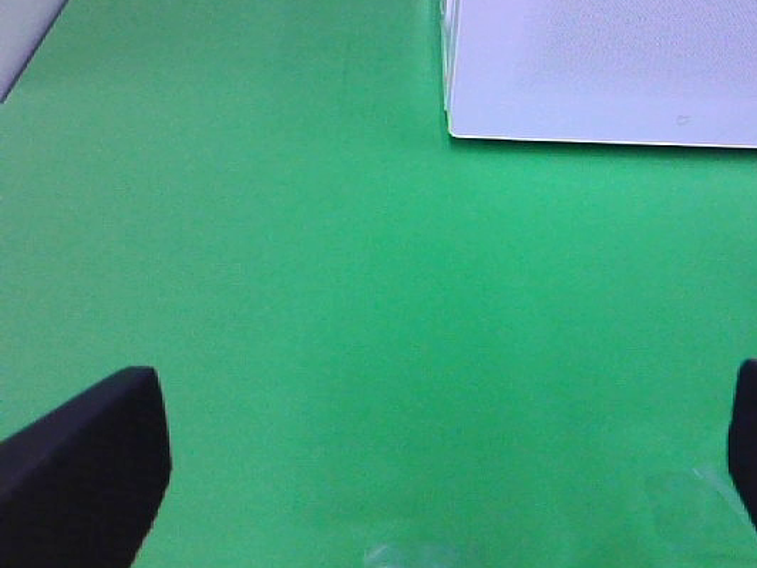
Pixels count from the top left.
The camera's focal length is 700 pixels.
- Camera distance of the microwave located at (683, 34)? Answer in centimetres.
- 46.6cm
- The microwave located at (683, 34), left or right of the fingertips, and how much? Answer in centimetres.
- 15.8cm right
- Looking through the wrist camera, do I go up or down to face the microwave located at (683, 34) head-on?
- up
